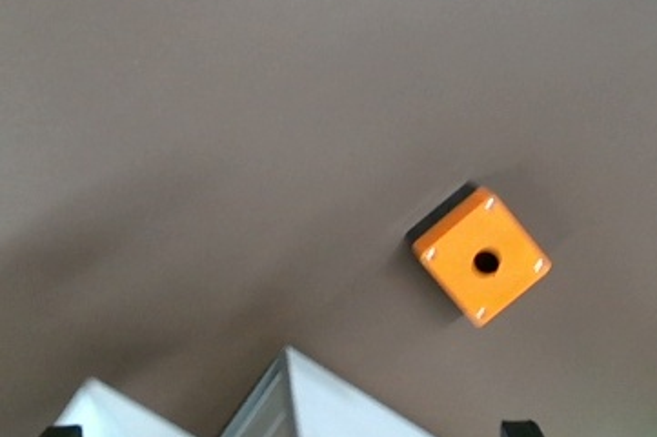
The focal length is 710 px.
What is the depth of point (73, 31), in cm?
53.6
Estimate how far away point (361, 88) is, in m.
0.563
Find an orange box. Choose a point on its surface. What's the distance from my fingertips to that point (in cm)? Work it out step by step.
Where the fingertips would meet: pixel (292, 436), depth ~ 16.4 cm
Orange box: pixel (470, 241), depth ~ 53.2 cm
Ahead = object depth - fingertip depth = 53.2 - 16.4 = 36.8 cm
Right of the fingertips ~ 11.0 cm
Down from the fingertips ~ -1.3 cm
Total distance = sqrt(ahead**2 + right**2 + down**2) = sqrt(36.8**2 + 11.0**2 + (-1.3)**2) = 38.4 cm
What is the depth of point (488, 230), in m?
0.532
